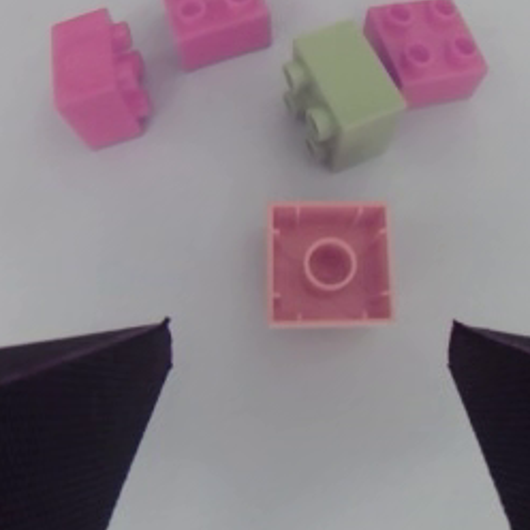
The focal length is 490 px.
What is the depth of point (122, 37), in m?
0.131
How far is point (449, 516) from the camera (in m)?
0.122
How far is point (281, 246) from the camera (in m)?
0.125
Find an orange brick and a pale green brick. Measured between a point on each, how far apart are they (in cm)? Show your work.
Orange brick: at (332, 266), depth ~ 12.4 cm
Pale green brick: at (347, 97), depth ~ 12.4 cm
Offset across the image ~ 4.4 cm
Depth offset = 12.4 - 12.4 = 0.0 cm
Straight-line distance = sqrt(offset across the image**2 + depth offset**2) = sqrt(4.4**2 + 0.0**2) = 4.4 cm
